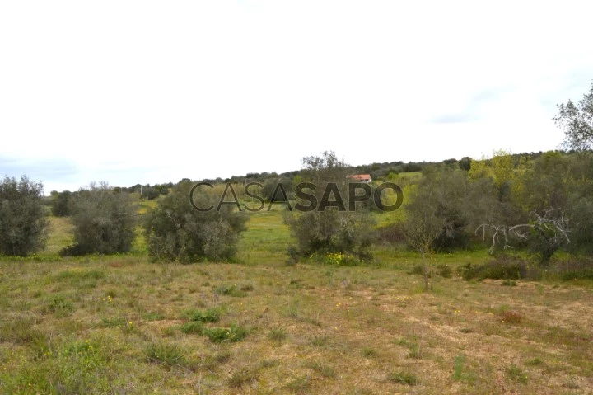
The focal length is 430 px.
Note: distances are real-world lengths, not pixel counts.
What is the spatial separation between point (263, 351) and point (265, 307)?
3587mm

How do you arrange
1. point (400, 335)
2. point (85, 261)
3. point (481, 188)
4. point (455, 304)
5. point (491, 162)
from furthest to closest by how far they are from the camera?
1. point (491, 162)
2. point (481, 188)
3. point (85, 261)
4. point (455, 304)
5. point (400, 335)

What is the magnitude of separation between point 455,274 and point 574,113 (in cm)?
823

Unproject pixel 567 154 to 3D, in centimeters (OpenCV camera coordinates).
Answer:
(1427, -225, 2248)

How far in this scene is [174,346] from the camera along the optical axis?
7199mm

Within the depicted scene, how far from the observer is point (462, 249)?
3027 cm

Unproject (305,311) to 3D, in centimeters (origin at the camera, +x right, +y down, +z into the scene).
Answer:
(21, 282, 1062)

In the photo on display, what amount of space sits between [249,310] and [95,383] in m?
5.36

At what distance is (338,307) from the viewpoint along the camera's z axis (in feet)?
38.2

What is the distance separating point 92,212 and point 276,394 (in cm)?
2429

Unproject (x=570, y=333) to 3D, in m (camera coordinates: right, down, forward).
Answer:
(6.03, 2.99, 9.41)

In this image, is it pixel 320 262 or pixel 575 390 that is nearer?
pixel 575 390

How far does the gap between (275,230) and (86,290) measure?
101ft

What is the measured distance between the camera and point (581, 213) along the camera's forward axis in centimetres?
1764

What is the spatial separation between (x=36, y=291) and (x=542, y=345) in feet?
42.8

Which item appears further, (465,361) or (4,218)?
(4,218)

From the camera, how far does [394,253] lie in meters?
29.4

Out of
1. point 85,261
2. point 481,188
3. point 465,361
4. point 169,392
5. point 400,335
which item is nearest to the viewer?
point 169,392

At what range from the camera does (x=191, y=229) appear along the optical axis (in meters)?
22.7

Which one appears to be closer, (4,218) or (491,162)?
(4,218)

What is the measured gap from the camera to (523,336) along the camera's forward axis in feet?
30.1

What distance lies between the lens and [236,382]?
6.13 meters

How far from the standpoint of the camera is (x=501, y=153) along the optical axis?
45.4 m
